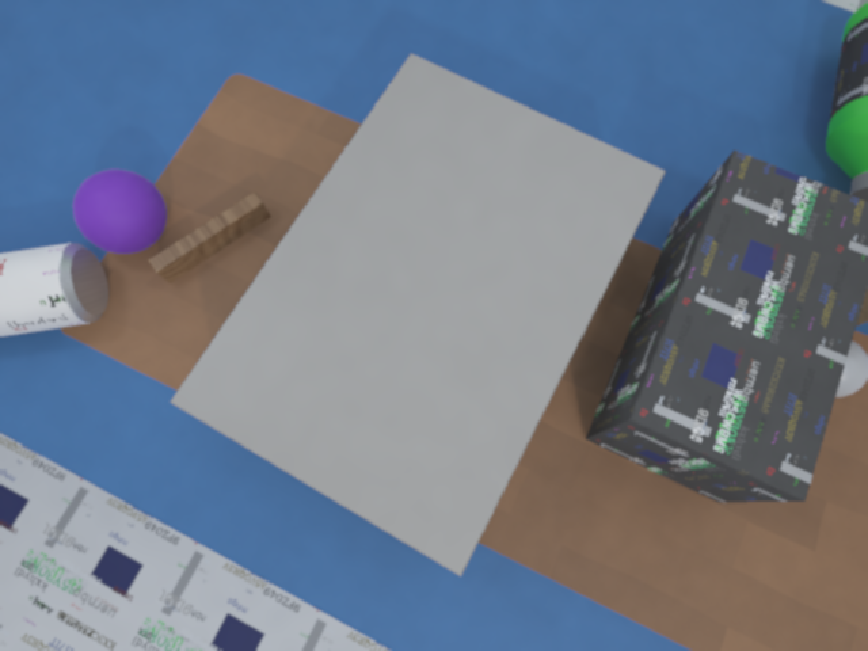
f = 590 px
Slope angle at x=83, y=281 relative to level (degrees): 90
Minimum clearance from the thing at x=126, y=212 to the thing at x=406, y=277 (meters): 0.105
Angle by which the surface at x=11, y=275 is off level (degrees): 1
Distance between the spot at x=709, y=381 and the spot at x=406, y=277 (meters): 0.169
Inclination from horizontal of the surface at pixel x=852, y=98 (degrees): 70
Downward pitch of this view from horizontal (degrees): 73
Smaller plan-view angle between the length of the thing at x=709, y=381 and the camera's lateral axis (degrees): 64
